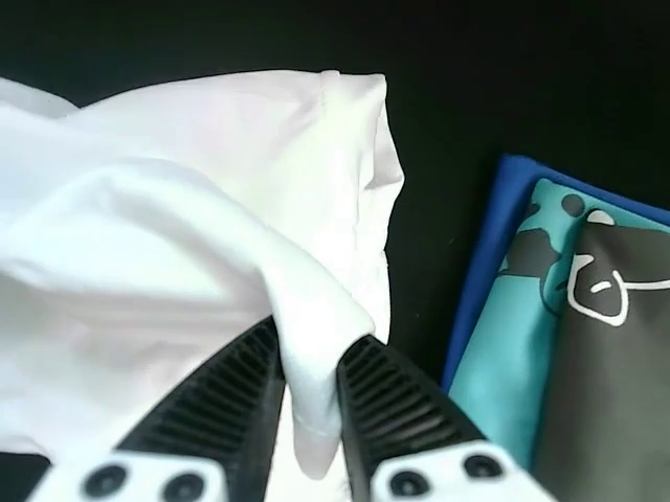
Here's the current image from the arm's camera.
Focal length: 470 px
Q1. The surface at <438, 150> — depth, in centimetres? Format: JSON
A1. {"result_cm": 23.0}

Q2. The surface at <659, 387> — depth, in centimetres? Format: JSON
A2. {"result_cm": 18.6}

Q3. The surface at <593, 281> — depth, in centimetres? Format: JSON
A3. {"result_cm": 19.2}

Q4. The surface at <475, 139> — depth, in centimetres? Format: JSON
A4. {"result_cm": 23.2}

